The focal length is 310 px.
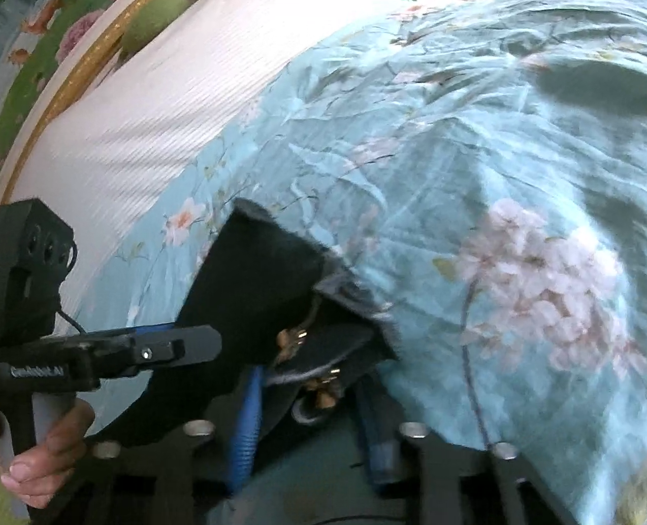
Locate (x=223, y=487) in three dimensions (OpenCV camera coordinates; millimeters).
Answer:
(-24, 54, 58)

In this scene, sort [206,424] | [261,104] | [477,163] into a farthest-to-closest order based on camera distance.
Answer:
[261,104], [477,163], [206,424]

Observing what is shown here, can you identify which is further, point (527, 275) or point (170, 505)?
point (527, 275)

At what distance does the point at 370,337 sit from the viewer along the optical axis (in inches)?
3.51

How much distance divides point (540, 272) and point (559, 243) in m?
0.013

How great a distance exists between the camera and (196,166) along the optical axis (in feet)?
1.588

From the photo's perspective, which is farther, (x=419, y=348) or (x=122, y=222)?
(x=122, y=222)

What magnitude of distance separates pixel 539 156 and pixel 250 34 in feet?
1.835

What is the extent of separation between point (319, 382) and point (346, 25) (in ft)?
1.852

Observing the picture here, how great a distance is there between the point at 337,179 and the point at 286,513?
0.189m

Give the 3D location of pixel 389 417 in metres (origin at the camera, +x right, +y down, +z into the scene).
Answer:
(0.019, 0.043, 0.078)

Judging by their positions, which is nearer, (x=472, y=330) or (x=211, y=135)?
(x=472, y=330)

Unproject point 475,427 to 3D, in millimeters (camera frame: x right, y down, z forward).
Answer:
(43, 44, 70)

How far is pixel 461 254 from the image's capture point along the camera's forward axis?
0.346 ft

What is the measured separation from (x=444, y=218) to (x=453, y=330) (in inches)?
1.91

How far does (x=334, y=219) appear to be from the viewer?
177 mm

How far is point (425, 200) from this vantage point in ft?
0.437

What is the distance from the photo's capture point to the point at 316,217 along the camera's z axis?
0.194 meters

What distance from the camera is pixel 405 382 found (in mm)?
93

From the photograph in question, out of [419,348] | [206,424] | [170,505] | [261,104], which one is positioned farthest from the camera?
[261,104]

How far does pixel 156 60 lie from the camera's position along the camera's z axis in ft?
1.569

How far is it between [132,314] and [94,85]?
632 millimetres

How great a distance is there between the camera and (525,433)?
6.1 cm
